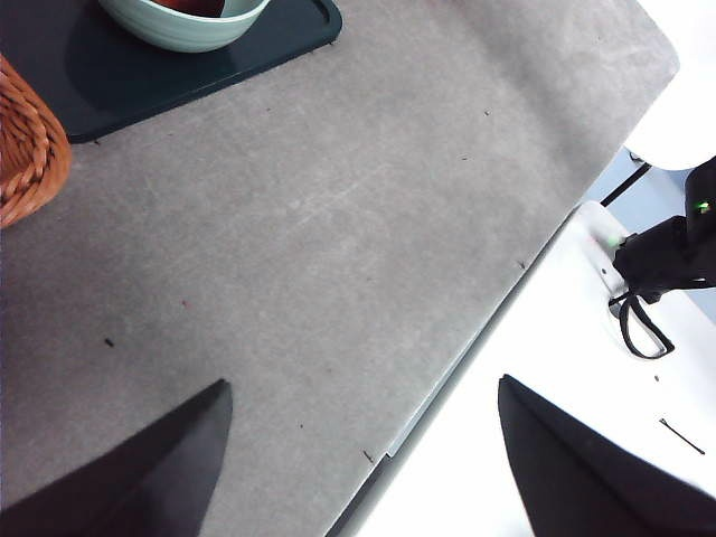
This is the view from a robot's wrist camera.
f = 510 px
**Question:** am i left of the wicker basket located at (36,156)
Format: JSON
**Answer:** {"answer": false}

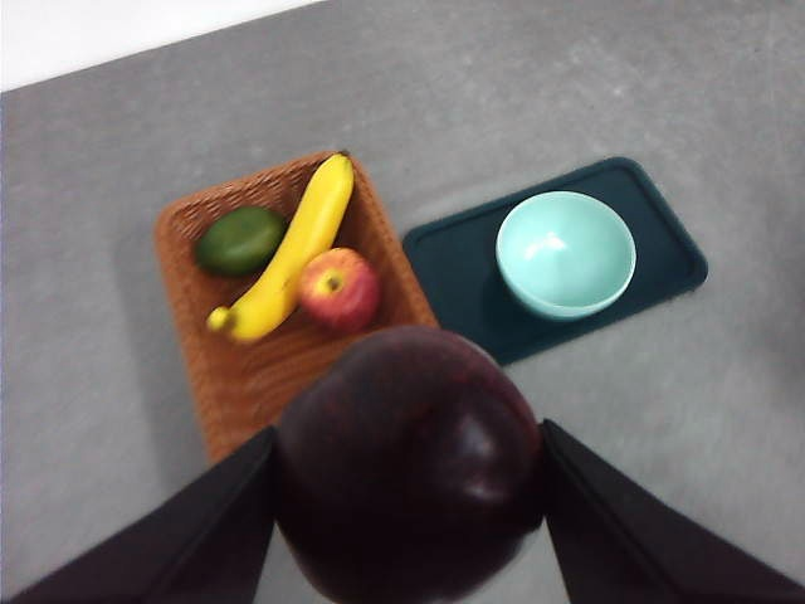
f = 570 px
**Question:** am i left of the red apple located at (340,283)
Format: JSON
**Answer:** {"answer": false}

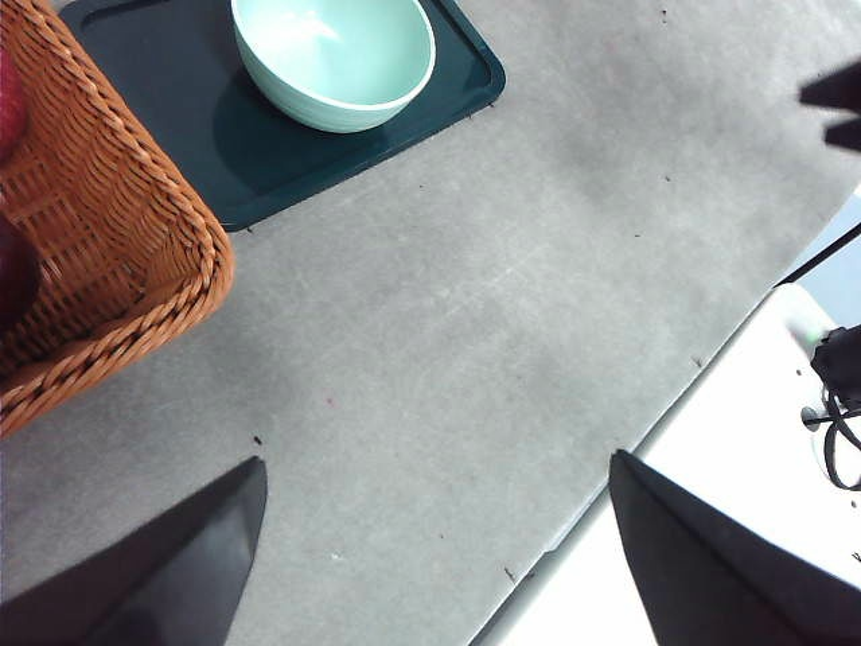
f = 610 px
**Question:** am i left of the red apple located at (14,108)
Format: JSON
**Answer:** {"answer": false}

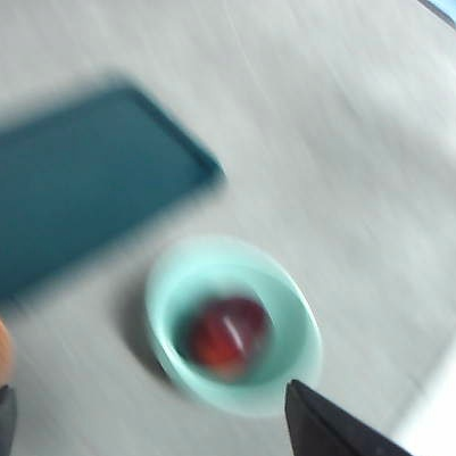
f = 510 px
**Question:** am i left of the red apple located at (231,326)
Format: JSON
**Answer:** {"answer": true}

